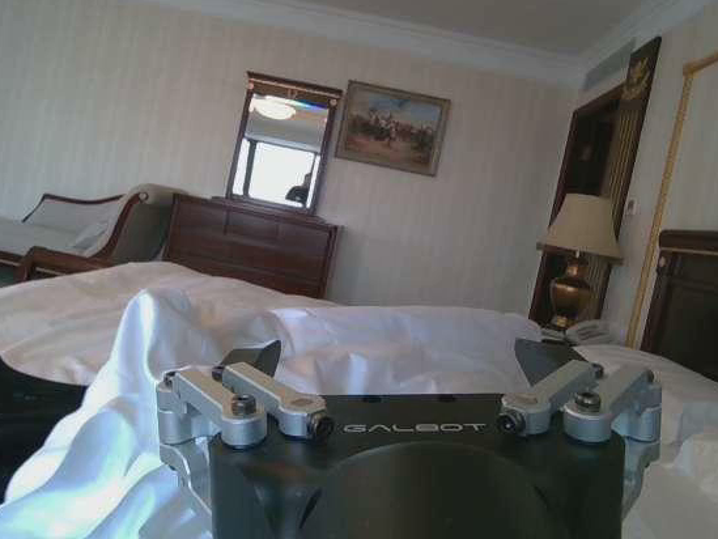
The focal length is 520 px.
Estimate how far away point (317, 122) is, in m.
3.801
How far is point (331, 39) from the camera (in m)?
3.811
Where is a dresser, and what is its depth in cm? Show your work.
Pixel: (277, 250)
Opposite edges: (170, 229), (331, 261)
Apparent size = sqrt((331 - 170)^2 + (261 - 229)^2) = 164 px
True size ≈ 109.0 cm
Depth = focal length * true size / apparent size = 520 * 109.0 / 164 = 345.6 cm
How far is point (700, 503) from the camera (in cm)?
94.8
